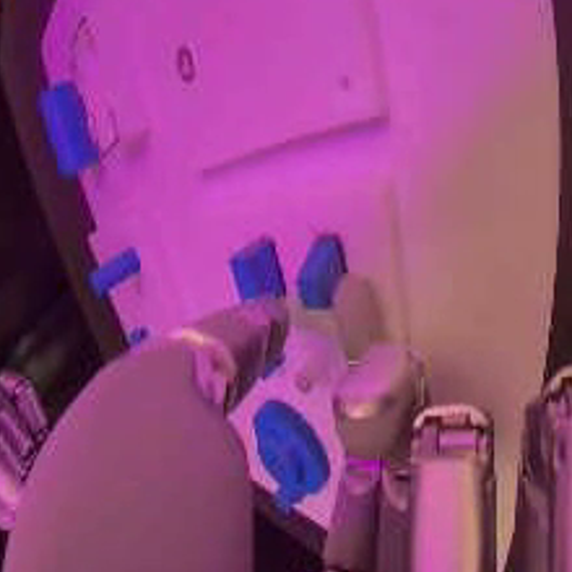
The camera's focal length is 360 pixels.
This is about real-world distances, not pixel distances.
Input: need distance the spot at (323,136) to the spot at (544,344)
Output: 9.3 centimetres
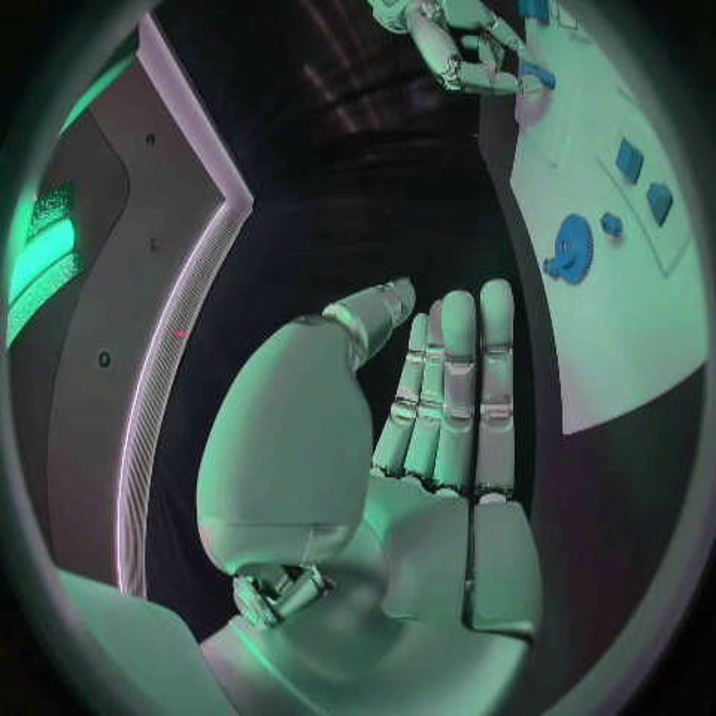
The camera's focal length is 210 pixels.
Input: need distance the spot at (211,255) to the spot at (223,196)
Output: 63.7 centimetres
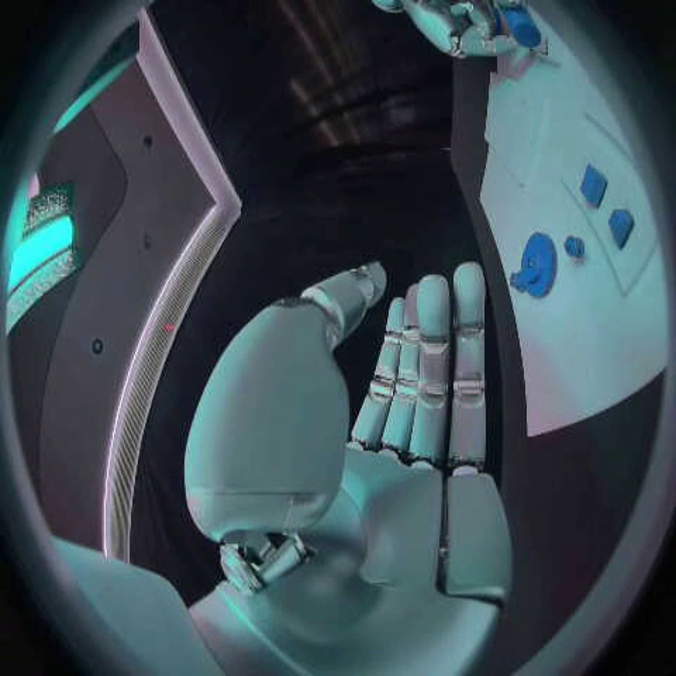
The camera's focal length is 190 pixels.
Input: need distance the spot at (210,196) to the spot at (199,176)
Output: 23.1 centimetres
